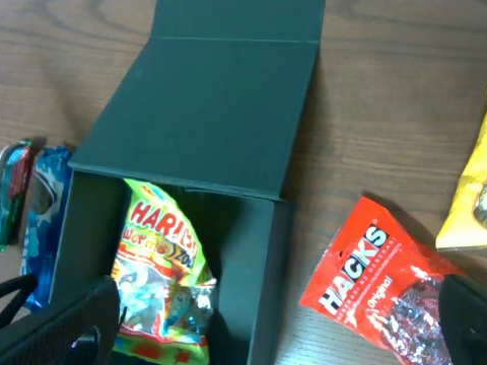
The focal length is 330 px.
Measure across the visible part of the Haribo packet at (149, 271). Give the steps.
Actual size ≈ 10.7 cm
Endpoints: (113, 268), (213, 277)
Size in pixels = √((213 − 113)² + (277 − 268)²) = 100 px
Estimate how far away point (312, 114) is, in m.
0.336
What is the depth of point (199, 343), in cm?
31.0
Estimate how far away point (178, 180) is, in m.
0.284
